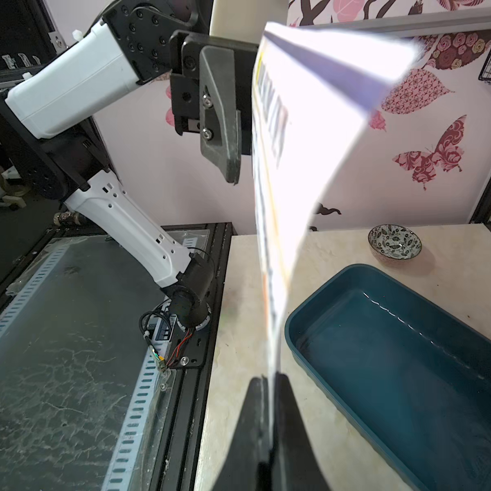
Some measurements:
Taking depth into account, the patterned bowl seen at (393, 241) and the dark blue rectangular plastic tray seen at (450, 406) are 34.6 cm apart.
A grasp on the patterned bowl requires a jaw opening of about 7.9 cm.
